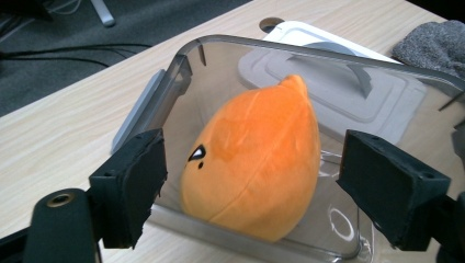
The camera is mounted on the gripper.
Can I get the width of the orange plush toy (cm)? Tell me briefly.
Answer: The span of the orange plush toy from edge to edge is 9.5 cm.
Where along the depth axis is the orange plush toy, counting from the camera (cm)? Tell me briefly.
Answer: The orange plush toy sits 15.8 cm from the camera.
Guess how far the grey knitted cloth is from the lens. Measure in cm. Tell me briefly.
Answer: The camera is separated from the grey knitted cloth by 33.8 cm.
